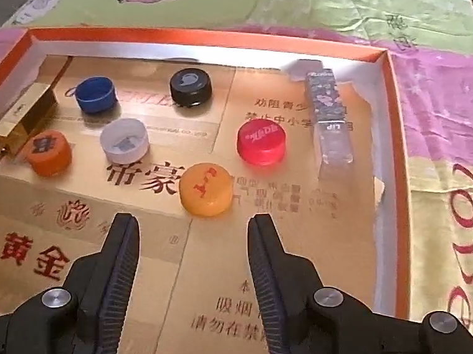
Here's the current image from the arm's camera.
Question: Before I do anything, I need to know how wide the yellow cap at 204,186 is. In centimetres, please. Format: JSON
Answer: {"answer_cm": 2.9}

